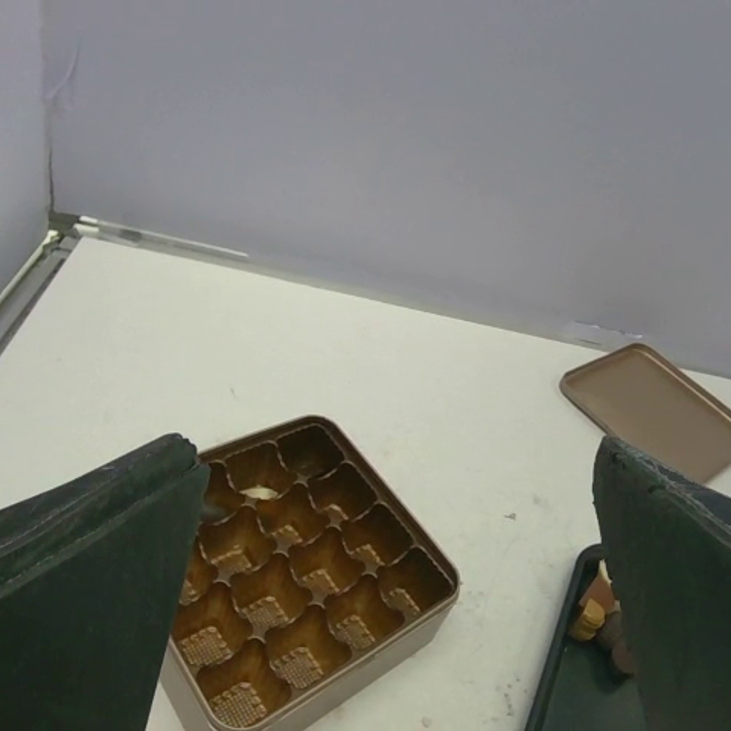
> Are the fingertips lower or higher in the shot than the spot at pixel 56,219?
lower
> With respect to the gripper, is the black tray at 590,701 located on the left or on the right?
right
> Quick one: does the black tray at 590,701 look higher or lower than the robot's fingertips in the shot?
lower
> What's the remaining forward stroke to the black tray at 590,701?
1.4 in
